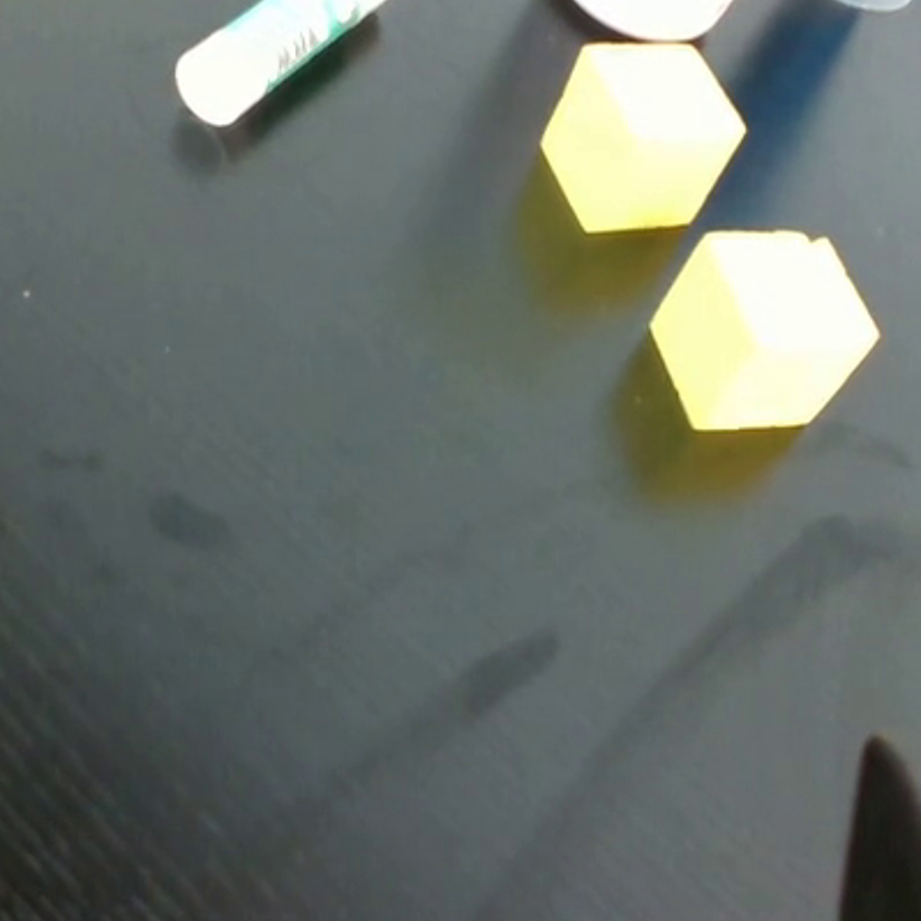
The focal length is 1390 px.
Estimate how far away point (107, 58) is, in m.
0.376
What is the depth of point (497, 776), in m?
0.278
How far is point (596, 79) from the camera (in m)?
0.380
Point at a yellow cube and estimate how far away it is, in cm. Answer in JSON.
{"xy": [645, 130], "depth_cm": 36.9}
